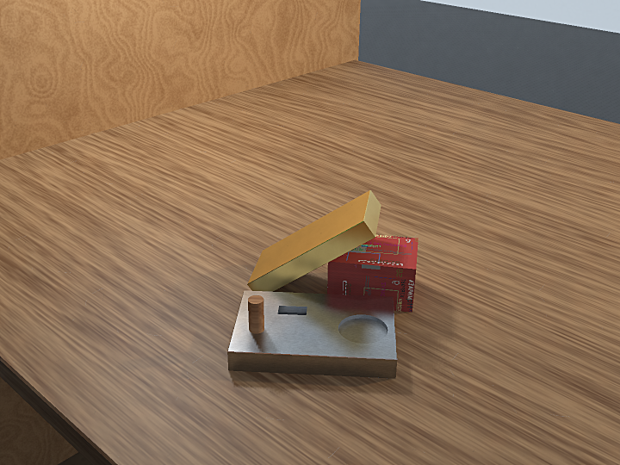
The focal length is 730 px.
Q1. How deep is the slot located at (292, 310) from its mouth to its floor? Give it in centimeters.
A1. Approximately 0.8 centimetres

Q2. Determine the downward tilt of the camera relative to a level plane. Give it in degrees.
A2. Approximately 28°

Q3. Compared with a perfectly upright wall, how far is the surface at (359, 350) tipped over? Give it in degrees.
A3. Approximately 90°

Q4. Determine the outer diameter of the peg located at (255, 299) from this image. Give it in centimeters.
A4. Approximately 1.5 centimetres

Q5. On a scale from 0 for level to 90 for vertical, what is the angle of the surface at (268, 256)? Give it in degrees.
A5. Approximately 36°

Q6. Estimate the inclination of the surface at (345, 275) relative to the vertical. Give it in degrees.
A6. Approximately 0°

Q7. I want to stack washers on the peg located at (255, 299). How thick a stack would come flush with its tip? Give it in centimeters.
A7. Approximately 3.4 centimetres

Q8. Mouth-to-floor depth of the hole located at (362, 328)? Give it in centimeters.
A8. Approximately 0.4 centimetres

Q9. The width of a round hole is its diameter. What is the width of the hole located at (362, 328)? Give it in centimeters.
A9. Approximately 4.8 centimetres

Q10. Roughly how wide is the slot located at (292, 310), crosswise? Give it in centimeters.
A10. Approximately 1.5 centimetres

